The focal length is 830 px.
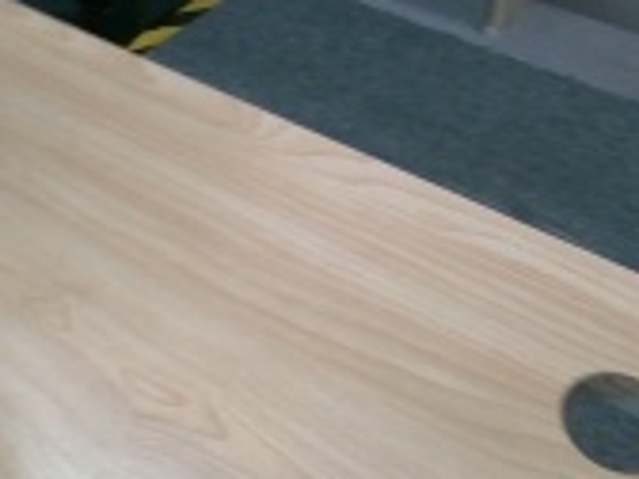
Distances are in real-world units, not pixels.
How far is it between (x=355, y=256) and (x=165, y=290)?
0.098 m

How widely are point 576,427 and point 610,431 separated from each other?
1.4 centimetres

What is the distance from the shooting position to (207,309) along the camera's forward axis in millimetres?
403

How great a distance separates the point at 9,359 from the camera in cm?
38.3

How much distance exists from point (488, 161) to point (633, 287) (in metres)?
0.982

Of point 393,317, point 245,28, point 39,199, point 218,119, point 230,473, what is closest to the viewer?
point 230,473

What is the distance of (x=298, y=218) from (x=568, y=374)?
158mm

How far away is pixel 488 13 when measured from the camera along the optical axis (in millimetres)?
1603

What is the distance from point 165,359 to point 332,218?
0.397 ft

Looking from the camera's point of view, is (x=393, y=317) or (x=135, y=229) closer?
(x=393, y=317)

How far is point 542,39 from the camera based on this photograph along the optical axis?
160.6 cm

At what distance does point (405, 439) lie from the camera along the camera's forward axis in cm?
35.7

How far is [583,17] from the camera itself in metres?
1.657

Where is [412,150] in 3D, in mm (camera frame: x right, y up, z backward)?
(154, 150, -1393)

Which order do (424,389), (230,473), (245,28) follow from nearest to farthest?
(230,473) → (424,389) → (245,28)

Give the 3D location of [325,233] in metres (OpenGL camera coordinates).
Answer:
(0.002, 0.003, -0.438)

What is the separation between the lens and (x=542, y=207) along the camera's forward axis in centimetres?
130.1

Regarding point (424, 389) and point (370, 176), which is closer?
point (424, 389)

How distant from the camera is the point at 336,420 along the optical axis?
1.188 feet

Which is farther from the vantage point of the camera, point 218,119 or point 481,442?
point 218,119

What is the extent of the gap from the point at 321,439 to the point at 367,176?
16.6cm

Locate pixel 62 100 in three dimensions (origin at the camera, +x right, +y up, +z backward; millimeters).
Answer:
(-165, 89, -519)

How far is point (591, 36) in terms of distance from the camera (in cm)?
160.9
